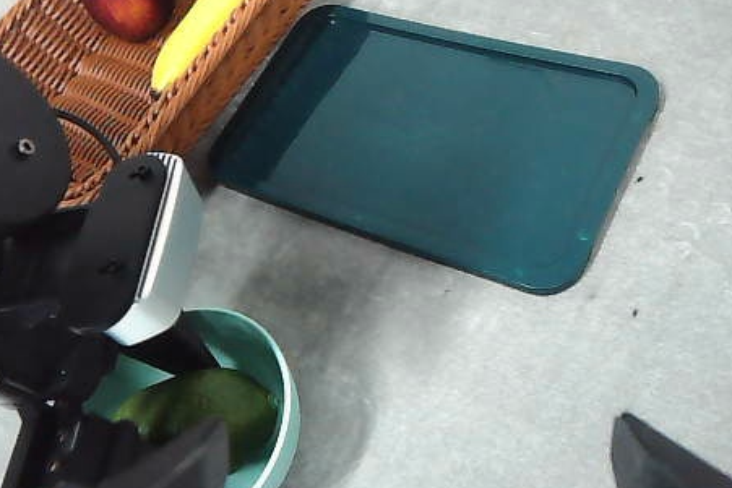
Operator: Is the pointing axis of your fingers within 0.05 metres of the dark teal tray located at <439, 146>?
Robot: Yes
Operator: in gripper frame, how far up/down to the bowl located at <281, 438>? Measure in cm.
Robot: 12.6 centimetres down
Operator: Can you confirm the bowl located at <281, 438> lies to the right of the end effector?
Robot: No
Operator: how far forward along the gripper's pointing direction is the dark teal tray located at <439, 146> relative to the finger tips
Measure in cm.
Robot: 35.5 centimetres
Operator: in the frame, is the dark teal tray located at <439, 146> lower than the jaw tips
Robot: No
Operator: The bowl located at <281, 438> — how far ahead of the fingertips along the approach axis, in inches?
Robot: 7.2 inches
